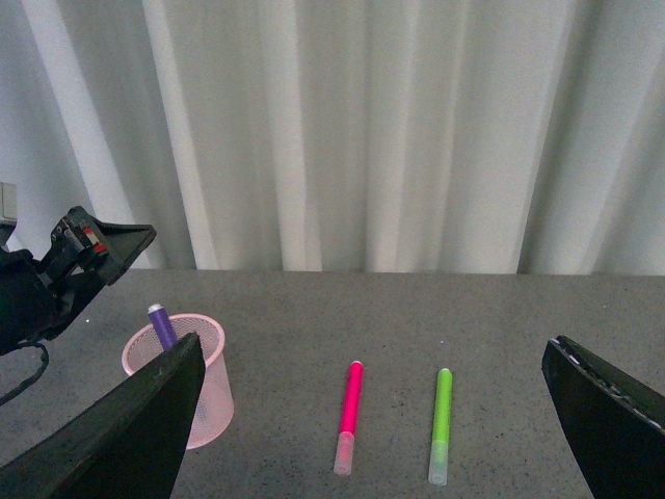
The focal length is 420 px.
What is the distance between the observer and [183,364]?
88 millimetres

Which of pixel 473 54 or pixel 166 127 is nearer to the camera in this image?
pixel 473 54

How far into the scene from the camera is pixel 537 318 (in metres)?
0.548

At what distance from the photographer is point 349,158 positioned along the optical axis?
0.620 meters

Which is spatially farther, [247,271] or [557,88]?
[247,271]

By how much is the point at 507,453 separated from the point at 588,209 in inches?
14.99

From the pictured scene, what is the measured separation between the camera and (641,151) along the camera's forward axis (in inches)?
21.73

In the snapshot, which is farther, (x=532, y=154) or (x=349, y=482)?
(x=532, y=154)

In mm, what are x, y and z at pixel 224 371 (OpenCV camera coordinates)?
(-96, 104, 369)

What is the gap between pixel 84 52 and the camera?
517 millimetres

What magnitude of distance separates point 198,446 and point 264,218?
0.385 m

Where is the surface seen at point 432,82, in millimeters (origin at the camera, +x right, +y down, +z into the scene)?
(131, -225, 537)

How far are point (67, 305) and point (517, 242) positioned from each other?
58.3 cm

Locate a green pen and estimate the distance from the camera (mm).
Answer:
[443, 424], 393 mm

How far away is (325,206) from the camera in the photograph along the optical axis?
0.631 metres

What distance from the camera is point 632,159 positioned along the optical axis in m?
0.550

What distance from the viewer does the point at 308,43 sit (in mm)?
501

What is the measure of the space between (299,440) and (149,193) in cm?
45.4
